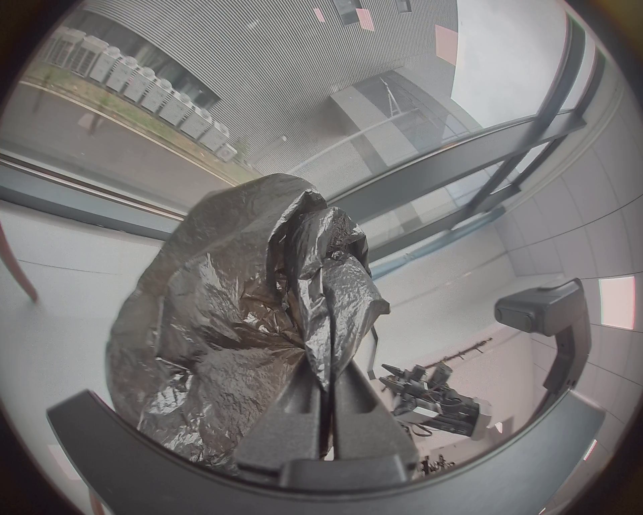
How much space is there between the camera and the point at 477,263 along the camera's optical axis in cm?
223.3

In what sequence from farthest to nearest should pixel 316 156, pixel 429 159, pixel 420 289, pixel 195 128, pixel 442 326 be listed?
pixel 420 289 → pixel 442 326 → pixel 429 159 → pixel 316 156 → pixel 195 128

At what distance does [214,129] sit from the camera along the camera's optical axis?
331 millimetres

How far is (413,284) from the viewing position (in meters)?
2.717

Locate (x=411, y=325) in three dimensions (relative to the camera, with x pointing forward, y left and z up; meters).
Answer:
(2.511, -1.451, -1.086)

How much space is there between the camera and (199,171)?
429mm

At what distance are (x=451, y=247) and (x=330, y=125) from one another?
2963mm

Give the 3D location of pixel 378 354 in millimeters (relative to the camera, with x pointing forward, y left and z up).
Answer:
(2208, -805, -1367)

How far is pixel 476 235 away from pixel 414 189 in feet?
8.906

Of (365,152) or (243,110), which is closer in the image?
(243,110)

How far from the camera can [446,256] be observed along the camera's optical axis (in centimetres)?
251.1

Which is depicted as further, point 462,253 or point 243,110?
point 462,253

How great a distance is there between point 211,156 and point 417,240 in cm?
218.8

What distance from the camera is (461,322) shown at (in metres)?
2.002

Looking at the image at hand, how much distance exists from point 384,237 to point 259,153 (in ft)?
6.083

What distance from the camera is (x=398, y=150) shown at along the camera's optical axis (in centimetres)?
62.5

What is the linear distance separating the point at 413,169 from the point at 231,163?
0.745 metres

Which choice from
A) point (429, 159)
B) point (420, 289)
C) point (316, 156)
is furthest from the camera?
point (420, 289)

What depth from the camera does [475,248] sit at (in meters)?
2.282

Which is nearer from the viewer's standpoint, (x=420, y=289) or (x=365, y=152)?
(x=365, y=152)

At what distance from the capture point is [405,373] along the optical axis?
17.93 inches

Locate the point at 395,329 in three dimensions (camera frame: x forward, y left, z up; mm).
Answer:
(2661, -1233, -1208)

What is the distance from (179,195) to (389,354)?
2.693m
